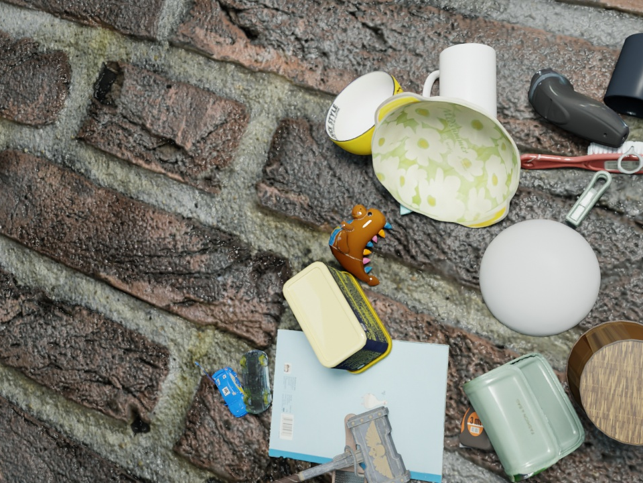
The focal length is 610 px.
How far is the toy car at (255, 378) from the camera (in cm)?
88.7
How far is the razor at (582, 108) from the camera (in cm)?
76.0
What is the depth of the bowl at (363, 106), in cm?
83.8
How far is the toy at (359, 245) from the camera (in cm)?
85.1
